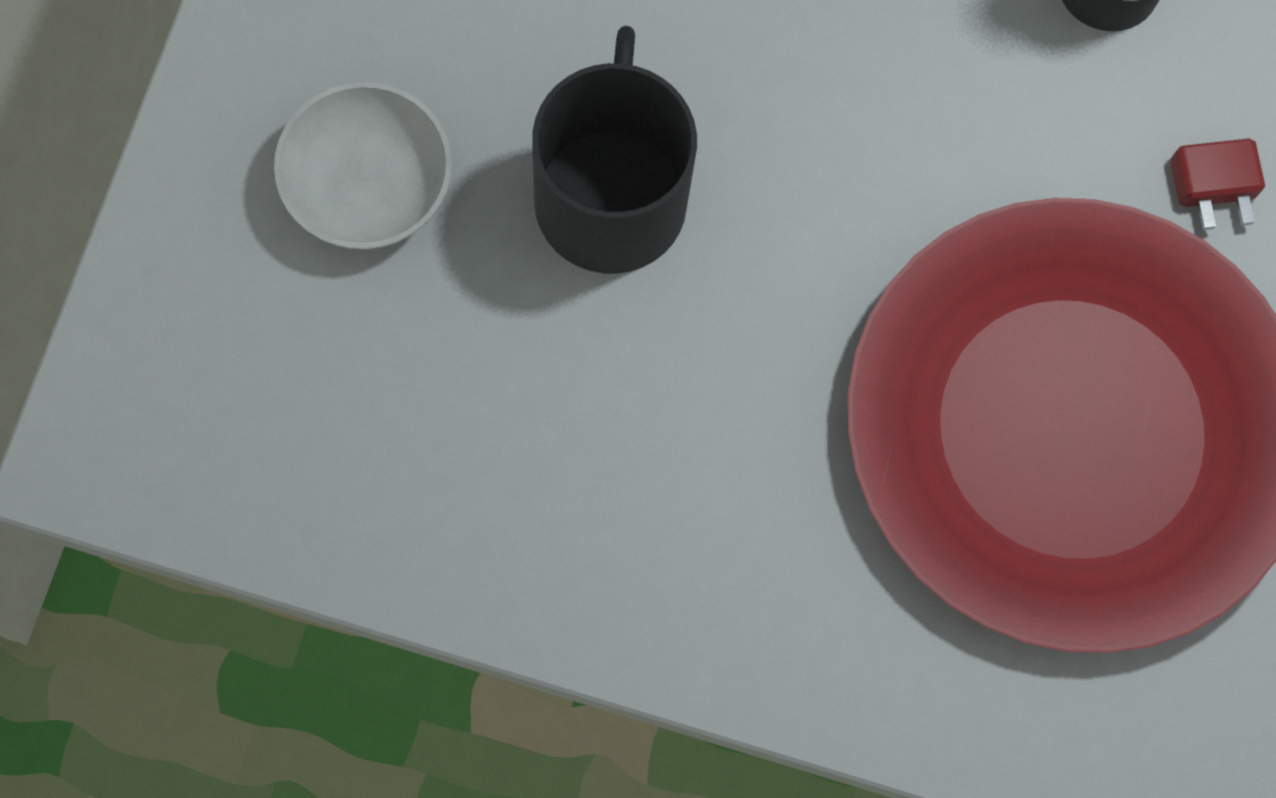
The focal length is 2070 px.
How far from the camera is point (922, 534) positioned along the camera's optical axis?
108.8cm

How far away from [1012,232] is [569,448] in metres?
0.27

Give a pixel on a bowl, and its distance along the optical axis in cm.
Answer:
(363,166), 114.2 cm

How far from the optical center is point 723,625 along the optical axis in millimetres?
1088

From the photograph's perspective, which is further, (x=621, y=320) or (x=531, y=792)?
(x=531, y=792)

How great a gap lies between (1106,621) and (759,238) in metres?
0.28

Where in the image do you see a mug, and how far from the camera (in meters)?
(613,164), 1.148 meters

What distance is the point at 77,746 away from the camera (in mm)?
1842

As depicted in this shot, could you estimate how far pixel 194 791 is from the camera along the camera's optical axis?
1.84 meters

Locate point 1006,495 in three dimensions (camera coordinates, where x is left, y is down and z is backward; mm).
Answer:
(-198, 52, -1108)

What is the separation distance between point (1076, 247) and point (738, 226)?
186mm

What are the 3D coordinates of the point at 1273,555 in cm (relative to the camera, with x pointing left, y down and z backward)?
(-33.4, 8.2, -108.5)

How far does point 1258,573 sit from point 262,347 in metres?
0.54

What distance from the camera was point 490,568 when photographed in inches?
42.98

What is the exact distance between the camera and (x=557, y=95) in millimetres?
1069

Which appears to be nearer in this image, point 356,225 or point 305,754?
point 356,225

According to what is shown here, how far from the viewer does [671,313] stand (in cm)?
113.1

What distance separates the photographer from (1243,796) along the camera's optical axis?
1075 millimetres
